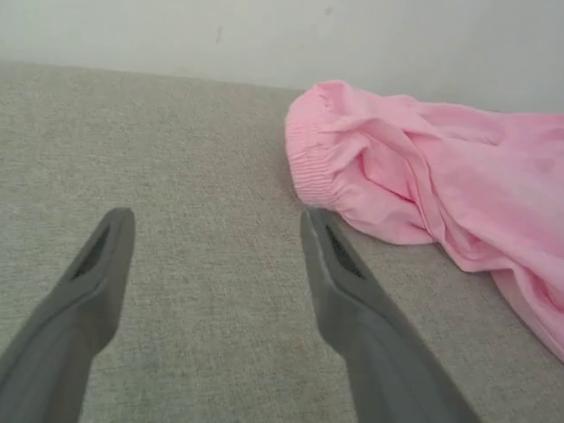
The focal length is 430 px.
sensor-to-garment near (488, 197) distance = 0.249 metres
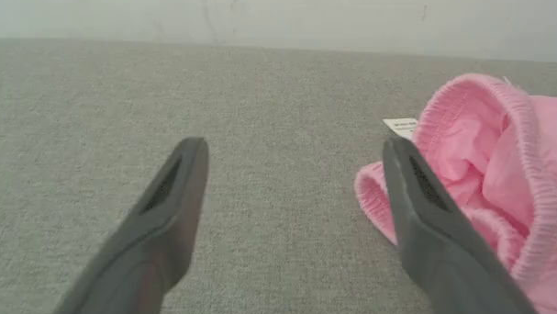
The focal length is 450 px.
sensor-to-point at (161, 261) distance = 0.084 metres
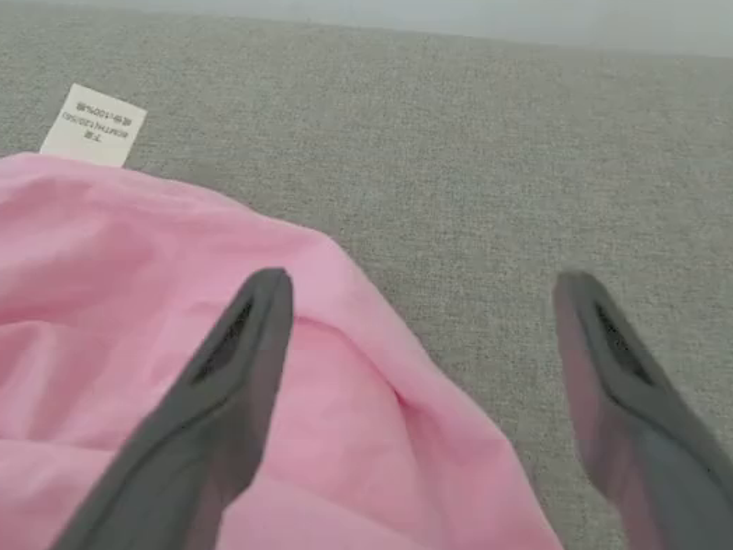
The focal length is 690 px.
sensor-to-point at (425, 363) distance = 0.202 metres
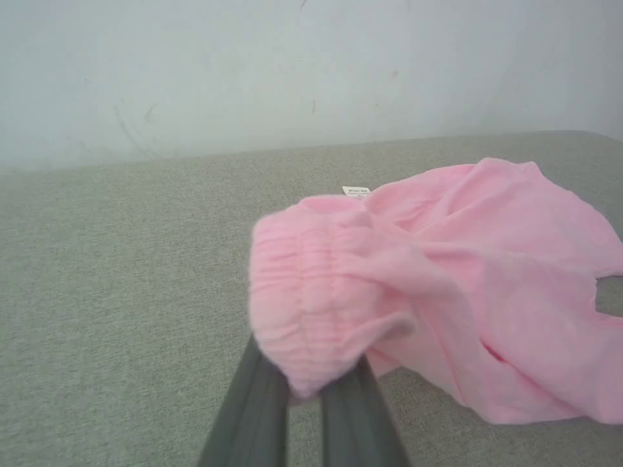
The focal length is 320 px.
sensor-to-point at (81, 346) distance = 0.184 metres
